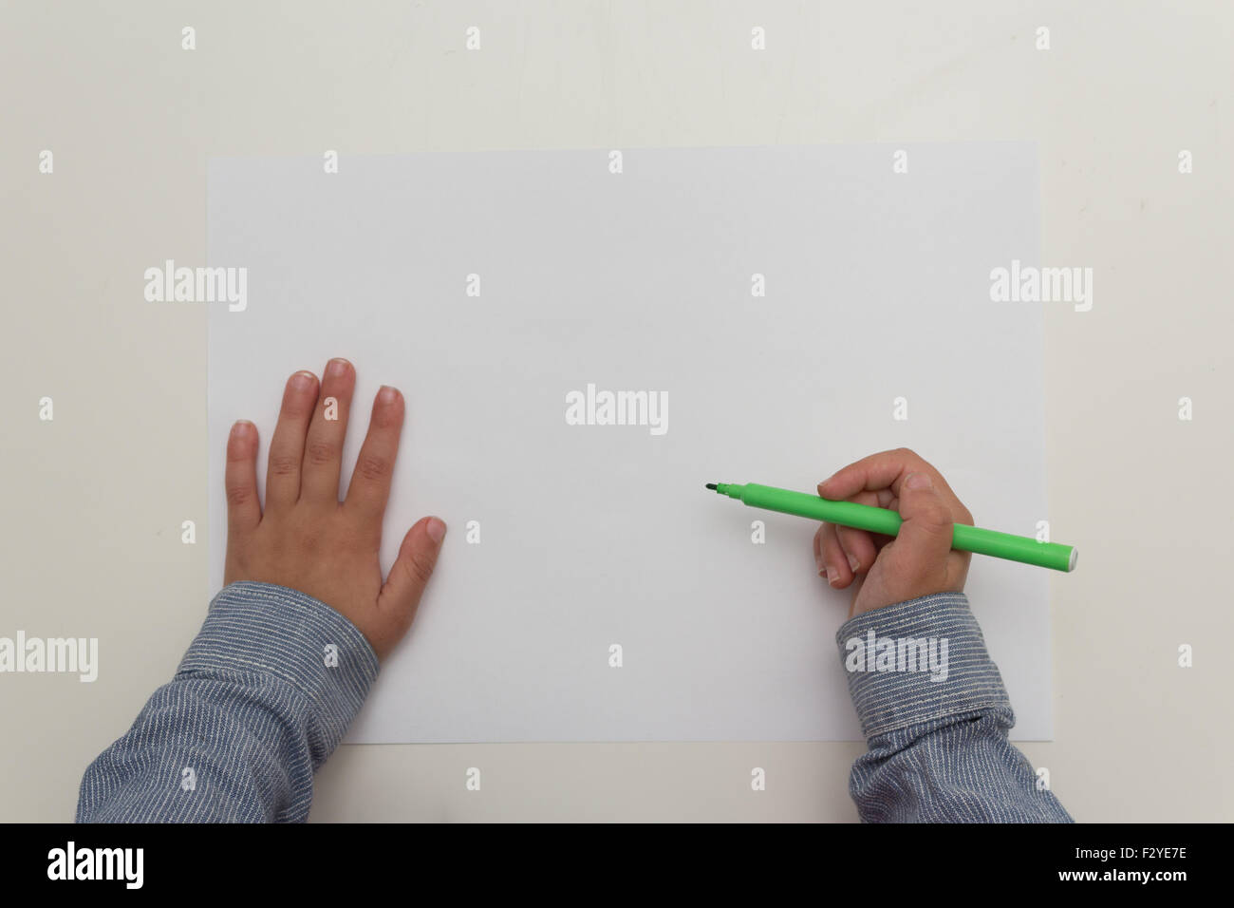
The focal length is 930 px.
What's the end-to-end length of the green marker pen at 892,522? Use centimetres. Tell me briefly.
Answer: Maybe 12.7 cm.
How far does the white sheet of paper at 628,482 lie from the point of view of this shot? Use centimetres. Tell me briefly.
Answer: 33.7 cm.
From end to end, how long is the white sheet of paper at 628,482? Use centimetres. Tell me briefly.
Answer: Probably 30.2 cm.
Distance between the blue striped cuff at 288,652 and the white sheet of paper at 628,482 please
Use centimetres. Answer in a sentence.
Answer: My estimate is 13.2 cm.
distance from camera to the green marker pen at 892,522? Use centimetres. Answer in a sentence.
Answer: The depth is 31.4 cm.
